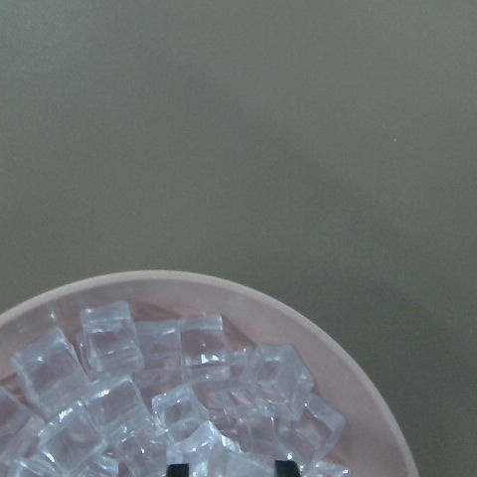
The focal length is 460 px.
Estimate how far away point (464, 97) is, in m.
0.353
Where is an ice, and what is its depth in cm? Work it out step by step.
Location: (52, 377)
Opposite edges: (31, 344), (70, 403)
Apparent size = √((70 - 31)² + (403 - 344)²) = 71 px
True size ≈ 3.0 cm
Distance = focal length × true size / apparent size = 460 × 3.0 / 71 = 19.4 cm
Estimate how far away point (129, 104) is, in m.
0.294
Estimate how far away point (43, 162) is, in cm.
27.4
